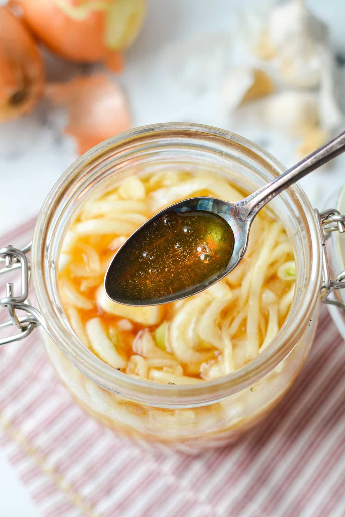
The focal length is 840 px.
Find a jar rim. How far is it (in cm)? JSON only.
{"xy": [144, 385], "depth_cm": 25.7}
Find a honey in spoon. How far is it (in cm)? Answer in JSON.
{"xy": [170, 257], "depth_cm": 28.5}
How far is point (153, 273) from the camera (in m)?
0.284
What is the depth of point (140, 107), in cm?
41.4
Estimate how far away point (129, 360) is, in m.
0.289
